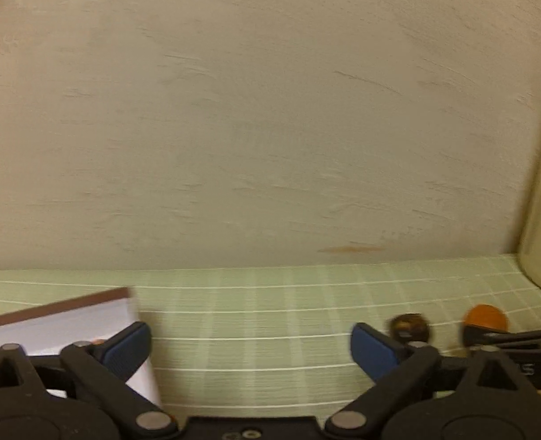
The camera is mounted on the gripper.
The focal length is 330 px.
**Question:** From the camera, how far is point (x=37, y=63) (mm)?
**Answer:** 275

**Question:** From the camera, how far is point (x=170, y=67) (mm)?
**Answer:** 298

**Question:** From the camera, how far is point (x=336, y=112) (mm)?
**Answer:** 326

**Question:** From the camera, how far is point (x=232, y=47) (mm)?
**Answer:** 294

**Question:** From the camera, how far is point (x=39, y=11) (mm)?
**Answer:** 249

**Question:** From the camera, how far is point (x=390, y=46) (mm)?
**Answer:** 297

